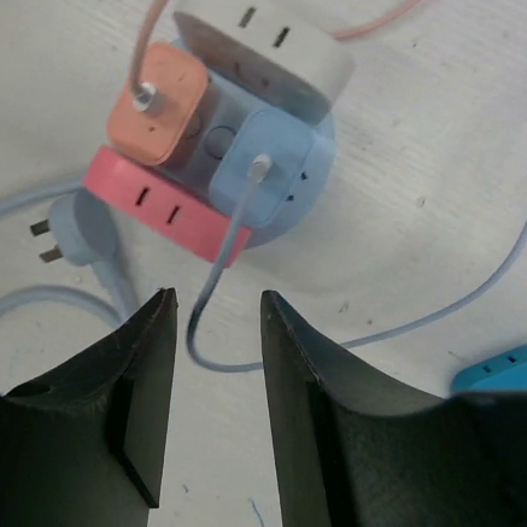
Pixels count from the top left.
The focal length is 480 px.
Input: Which side of the white adapter @ [249, 39] would I tap, right or left as seen in the image, to move it farther from the plug @ [157, 135]?
Output: left
Input: On a slide of this picture viewed from its reverse side, which way from the plug @ [157, 135] is the white adapter @ [249, 39], right or left?
Output: left
Input: Which of the pink charger @ [130, 188] or the white adapter @ [249, 39] leaves more empty space between itself and the bottom of the image?
Output: the white adapter
Input: Scanning the photo bottom row first and moving up, which gets encountered earlier, the pink charger @ [130, 188] or the white adapter @ [249, 39]?
Output: the pink charger
